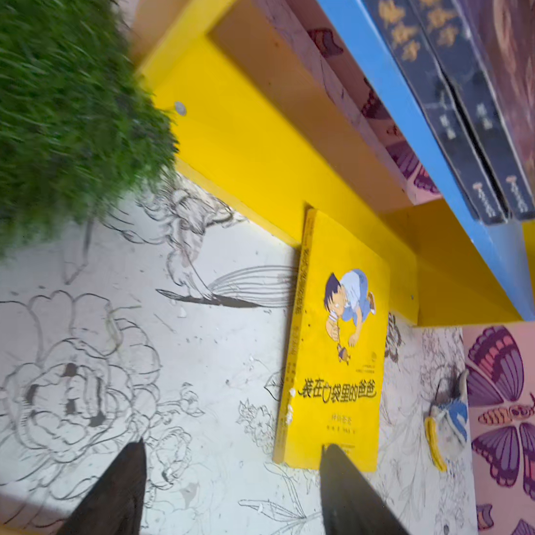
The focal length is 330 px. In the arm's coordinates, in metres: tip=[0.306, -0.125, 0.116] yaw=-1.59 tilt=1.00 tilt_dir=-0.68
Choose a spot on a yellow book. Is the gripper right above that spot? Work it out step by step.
Yellow book: at (332, 381)
Going straight down, the gripper lands at: (85, 423)
Offset right in the image ≈ 0.213 m
Offset up in the image ≈ 0.014 m
Image right, in the arm's axes = (cos(yaw), sin(yaw)) = (cos(-1.59), sin(-1.59)) = (-0.019, -1.000)
Image up, in the arm's axes = (-sin(yaw), cos(yaw)) = (1.000, -0.019)
Move = offset right · image right + offset up · image up = 0.213 · (-0.019, -1.000) + 0.014 · (1.000, -0.019) = (0.010, -0.213) m
Goal = tip + move = (0.306, -0.125) + (0.010, -0.213) = (0.316, -0.338) m
Distance to move = √(0.010² + (-0.213)²) = 0.213 m
Lined up (within 0.02 m)? 0.213 ≥ 0.02, so no
